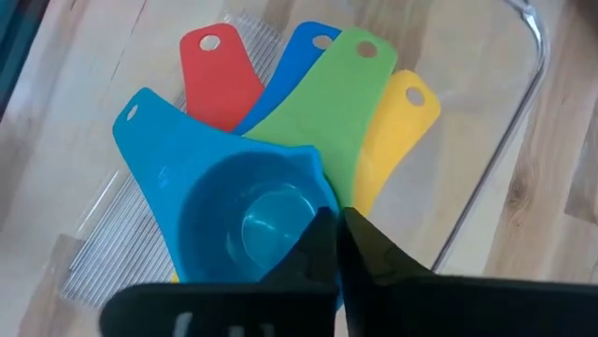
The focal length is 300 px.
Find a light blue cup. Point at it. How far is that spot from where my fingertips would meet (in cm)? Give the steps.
Where the fingertips would meet: pixel (333, 222), depth ≈ 10.9 cm
Light blue cup: pixel (235, 190), depth ≈ 12.8 cm
Ahead = object depth − fingertip depth = 12.8 − 10.9 = 1.9 cm
Right of the fingertips ≈ -3.9 cm
Down from the fingertips ≈ -1.0 cm
Straight-line distance = √(ahead² + right² + down²) = √(1.9² + (-3.9)² + (-1.0)²) = 4.5 cm
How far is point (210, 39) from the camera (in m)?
0.15
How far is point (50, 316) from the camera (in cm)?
17.7
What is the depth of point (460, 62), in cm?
20.8
